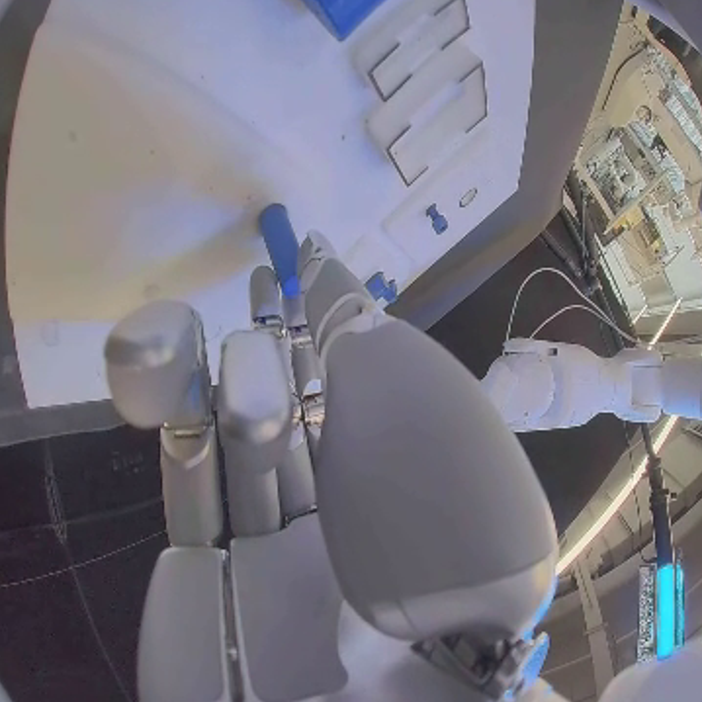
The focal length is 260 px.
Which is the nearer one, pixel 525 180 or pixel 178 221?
pixel 178 221

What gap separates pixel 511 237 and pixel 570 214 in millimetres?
381

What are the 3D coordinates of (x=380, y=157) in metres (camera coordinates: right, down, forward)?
(0.018, -0.101, 0.154)

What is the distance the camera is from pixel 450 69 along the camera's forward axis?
10.1 cm

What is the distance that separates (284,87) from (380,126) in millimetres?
56

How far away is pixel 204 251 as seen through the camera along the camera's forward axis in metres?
0.142

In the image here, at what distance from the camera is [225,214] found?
0.131 meters

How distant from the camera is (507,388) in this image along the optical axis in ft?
1.051

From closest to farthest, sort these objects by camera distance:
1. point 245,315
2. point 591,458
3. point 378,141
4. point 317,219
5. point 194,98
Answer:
point 194,98 < point 378,141 < point 317,219 < point 245,315 < point 591,458

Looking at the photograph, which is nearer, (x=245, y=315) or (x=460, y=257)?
(x=245, y=315)

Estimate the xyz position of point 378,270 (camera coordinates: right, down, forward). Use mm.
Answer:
(29, -68, 273)

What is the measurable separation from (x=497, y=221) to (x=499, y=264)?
316 millimetres

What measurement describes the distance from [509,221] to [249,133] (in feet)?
1.437

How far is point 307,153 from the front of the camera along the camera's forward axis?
128 millimetres

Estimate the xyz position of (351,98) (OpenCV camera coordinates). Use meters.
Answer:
(-0.001, -0.104, 0.112)

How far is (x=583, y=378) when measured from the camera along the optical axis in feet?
1.025

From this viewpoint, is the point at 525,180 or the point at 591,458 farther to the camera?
the point at 591,458

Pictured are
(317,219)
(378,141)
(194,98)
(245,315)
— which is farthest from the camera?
(245,315)

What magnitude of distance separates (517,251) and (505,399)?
17.44 inches

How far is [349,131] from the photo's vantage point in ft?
0.420

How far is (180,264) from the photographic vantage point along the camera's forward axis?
0.138 metres

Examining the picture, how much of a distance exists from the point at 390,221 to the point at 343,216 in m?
0.052

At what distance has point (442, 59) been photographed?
9.6cm
